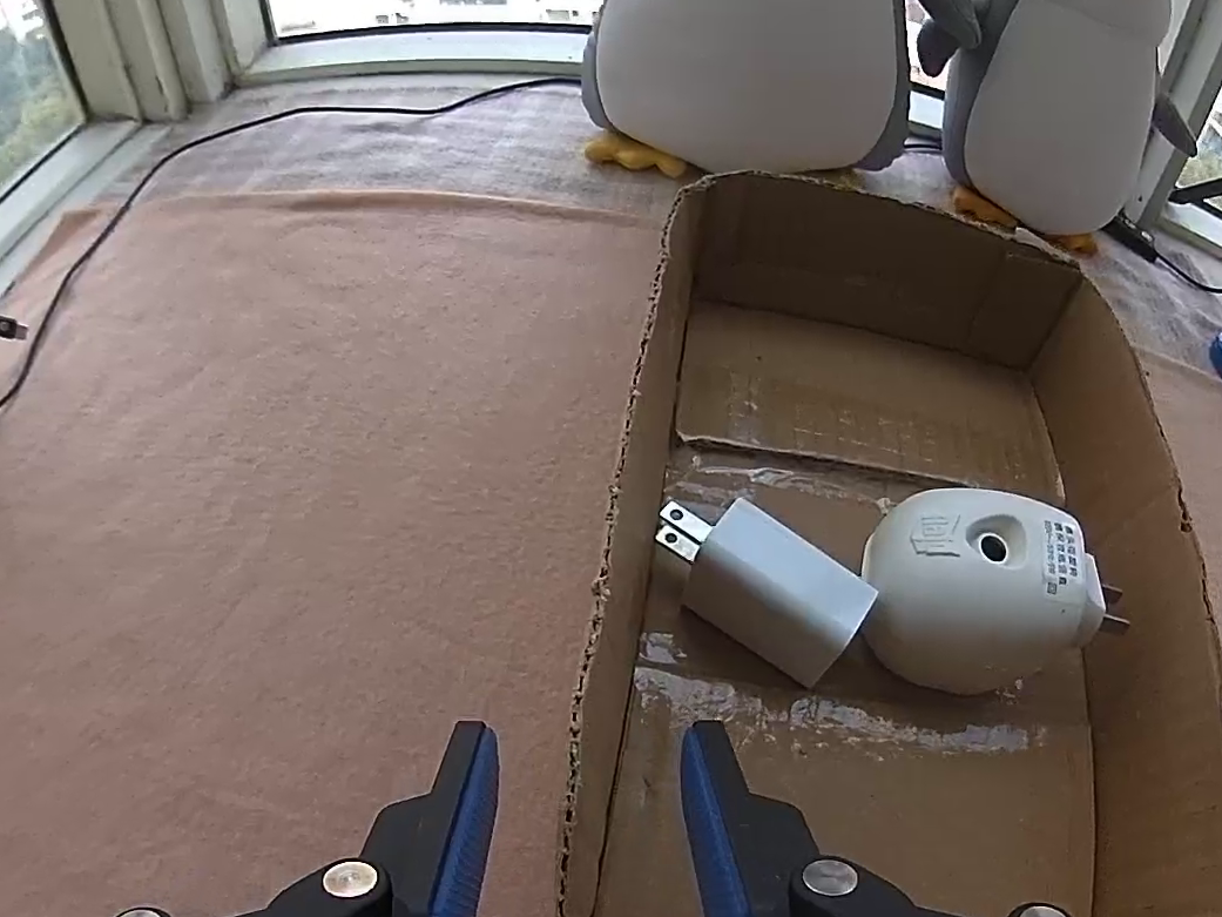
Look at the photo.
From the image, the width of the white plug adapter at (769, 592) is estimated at 3.3 centimeters.
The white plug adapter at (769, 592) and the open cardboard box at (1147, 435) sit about 14.7 centimeters from each other.
